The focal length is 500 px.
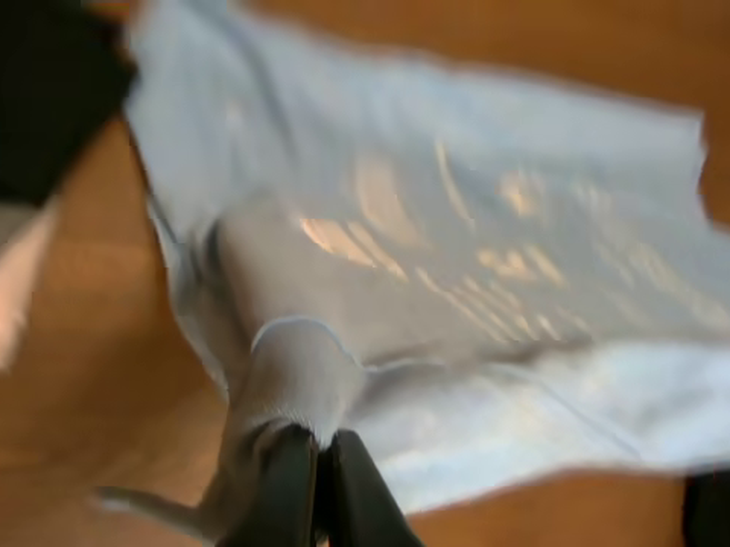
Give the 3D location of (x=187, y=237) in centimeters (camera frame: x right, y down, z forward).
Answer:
(-14.8, -3.0, 40.1)

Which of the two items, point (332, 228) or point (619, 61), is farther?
point (619, 61)

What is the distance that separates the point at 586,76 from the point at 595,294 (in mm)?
265

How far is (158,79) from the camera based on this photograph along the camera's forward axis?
0.403 meters

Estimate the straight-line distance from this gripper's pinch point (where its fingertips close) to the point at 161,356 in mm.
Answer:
339

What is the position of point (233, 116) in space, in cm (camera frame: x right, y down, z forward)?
(-11.6, -13.8, 42.5)

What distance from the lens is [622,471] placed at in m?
0.553

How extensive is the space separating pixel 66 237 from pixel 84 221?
0.019 m

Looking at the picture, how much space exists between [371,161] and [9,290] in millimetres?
314

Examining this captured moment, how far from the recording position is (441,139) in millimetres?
492

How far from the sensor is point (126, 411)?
37.8cm

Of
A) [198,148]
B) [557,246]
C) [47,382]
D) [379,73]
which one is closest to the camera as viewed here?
[47,382]

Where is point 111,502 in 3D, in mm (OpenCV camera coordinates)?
(-195, 177, 363)

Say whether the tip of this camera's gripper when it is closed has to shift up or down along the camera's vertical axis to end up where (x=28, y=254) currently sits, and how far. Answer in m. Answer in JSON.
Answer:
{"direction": "up", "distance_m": 0.048}

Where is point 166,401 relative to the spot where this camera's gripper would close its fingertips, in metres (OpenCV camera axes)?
(-0.153, 0.071, 0.295)

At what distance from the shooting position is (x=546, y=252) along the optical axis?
1.713 feet

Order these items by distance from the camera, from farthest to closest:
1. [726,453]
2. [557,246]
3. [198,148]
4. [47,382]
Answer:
[726,453], [557,246], [198,148], [47,382]

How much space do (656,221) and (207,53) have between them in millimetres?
520

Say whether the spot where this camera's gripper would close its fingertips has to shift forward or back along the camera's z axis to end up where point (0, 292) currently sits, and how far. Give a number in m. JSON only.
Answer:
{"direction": "forward", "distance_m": 0.228}

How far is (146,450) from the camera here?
0.380 metres

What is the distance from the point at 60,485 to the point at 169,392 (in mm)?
103

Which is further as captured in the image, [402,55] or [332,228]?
[402,55]

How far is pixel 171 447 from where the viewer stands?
387 mm

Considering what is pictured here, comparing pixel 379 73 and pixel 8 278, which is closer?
pixel 8 278

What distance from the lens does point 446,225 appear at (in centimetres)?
48.6

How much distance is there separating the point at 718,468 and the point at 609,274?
26.9 cm

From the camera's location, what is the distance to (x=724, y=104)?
0.689 m
